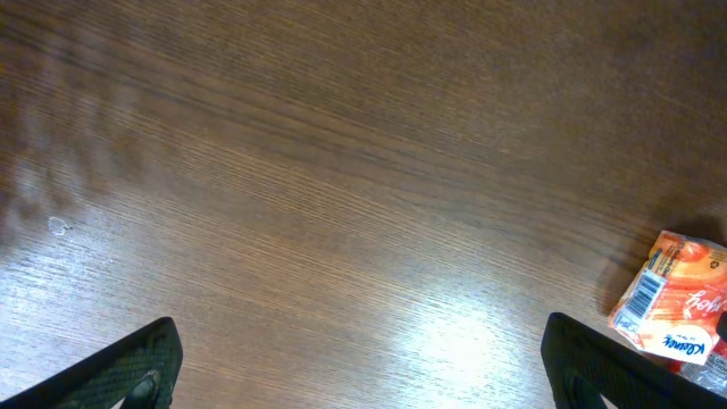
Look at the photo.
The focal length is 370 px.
point (543, 50) camera distance - 196 mm
farther of point (600, 266) and point (51, 89) - Point (600, 266)
point (429, 65) depth (from camera) - 197 mm
est. distance point (543, 50) to point (600, 266) - 144 mm
sensor-to-point (153, 331) distance - 84 mm
point (535, 185) distance from viewpoint - 221 mm
